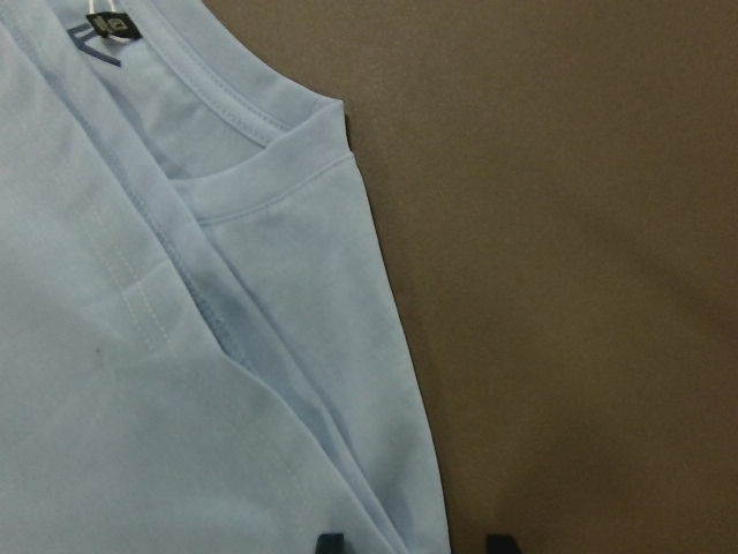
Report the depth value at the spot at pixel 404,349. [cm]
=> 16.2
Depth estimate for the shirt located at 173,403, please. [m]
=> 0.173
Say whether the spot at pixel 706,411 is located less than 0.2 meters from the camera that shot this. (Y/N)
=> Y.
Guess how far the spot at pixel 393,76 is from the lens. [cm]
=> 17.9
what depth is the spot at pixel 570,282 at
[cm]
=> 15.7
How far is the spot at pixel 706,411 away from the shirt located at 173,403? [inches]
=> 6.2
